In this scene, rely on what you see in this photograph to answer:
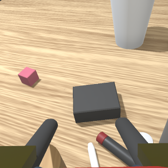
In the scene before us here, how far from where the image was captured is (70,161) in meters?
0.24

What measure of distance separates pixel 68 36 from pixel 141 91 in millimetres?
233

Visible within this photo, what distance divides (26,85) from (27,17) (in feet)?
0.93

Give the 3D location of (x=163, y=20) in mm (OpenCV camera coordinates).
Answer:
(192, -154, 447)

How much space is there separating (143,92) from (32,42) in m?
0.29

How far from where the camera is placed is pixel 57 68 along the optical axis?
1.215 ft

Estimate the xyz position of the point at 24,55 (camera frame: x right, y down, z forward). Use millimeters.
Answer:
(-132, -63, 413)

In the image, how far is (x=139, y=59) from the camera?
1.184 feet

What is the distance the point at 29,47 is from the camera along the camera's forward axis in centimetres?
43.4

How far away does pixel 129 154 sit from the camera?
8.73 inches

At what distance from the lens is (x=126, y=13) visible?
32.3 centimetres

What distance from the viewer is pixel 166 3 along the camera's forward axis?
0.51m

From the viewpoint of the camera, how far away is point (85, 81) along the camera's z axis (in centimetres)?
33.5

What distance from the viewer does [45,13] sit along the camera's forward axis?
21.57 inches

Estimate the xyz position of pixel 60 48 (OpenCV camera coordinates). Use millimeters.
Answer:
(-53, -79, 416)
